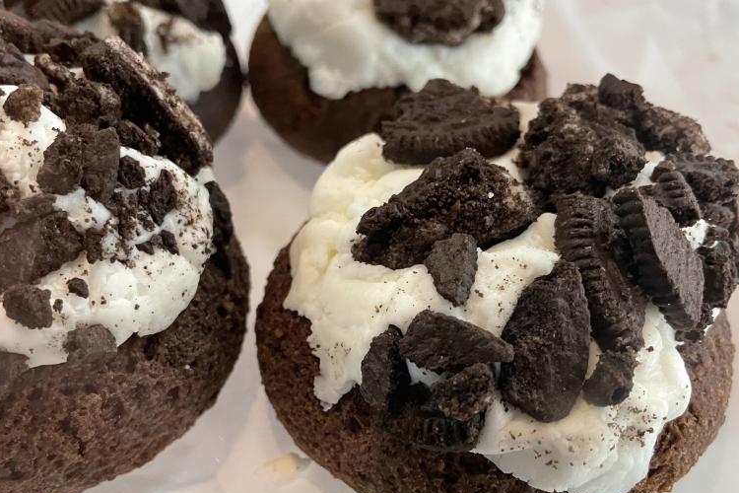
**Question:** i need the depth for the whipped cream topping at (489, 307)
1: 0.57m
2: 0.19m
3: 0.33m
4: 0.11m
**Answer:** 2

**Question:** The oreo cookie piece at (435, 210) is less than 0.09m from camera, true?
1: No
2: Yes
**Answer:** 1

**Question:** In this image, is the spot at pixel (663, 148) over 0.1m away from the camera?
1: No
2: Yes
**Answer:** 2

**Question:** What's the depth to the small cookie shard at (548, 345)?
1: 0.18m
2: 0.13m
3: 0.27m
**Answer:** 1

**Question:** How far away does the spot at pixel (358, 340) sit from the point where this was shot?
1: 0.35m
2: 0.06m
3: 0.11m
4: 0.19m
**Answer:** 4

